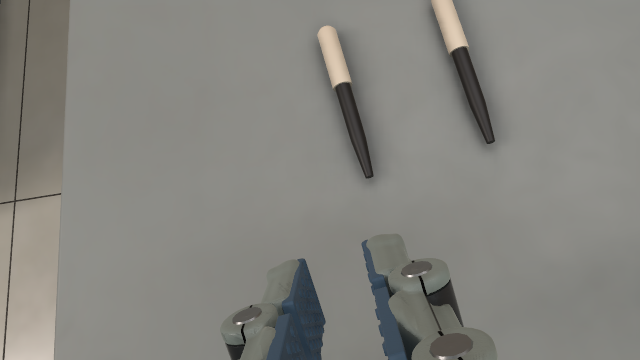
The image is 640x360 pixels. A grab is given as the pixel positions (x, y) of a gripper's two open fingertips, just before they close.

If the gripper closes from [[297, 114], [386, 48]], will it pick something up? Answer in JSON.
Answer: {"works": true}

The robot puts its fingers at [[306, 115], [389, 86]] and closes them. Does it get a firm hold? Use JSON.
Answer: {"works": true}

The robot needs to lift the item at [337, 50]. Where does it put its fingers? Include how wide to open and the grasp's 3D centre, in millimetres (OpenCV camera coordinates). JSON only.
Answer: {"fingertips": [[318, 113], [378, 94]], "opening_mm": 32, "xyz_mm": [14, -38, 280]}

